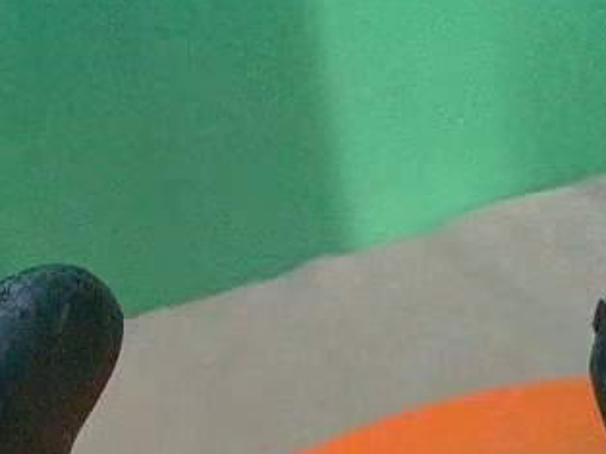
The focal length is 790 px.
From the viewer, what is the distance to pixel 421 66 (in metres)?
0.384

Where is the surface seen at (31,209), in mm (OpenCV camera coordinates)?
(-126, -8, 361)

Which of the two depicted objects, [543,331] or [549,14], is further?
[549,14]

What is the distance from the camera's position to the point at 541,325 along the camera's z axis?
0.341m

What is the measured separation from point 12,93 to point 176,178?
0.082m

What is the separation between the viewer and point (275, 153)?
1.254 ft

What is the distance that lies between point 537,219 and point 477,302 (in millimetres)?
77

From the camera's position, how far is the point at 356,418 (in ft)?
1.011

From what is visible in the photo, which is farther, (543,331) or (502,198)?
(502,198)

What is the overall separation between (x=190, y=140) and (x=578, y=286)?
19.1 centimetres

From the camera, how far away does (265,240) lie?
1.315 ft

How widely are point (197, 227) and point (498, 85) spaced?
16.7 centimetres

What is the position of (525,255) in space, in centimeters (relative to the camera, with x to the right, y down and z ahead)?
(11.0, 1.4, 38.9)

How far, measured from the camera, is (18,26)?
32.6cm

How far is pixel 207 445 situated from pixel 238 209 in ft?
0.410

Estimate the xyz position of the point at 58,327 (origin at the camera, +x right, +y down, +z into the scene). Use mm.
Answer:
(-26, 11, 83)

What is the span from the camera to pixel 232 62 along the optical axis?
0.358m

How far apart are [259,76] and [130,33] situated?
0.061 meters

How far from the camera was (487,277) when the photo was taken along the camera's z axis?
0.379 m

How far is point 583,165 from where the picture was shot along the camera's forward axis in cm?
43.6

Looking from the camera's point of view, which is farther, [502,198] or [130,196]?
[502,198]
